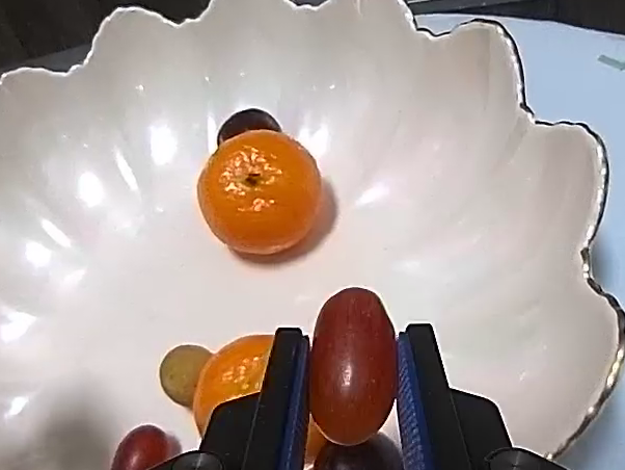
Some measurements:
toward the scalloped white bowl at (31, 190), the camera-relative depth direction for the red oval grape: farther
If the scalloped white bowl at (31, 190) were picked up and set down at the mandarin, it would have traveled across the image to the right.
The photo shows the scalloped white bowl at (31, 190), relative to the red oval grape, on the left.
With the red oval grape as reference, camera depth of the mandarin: farther.
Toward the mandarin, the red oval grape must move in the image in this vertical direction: up.
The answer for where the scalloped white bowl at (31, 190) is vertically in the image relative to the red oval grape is up.
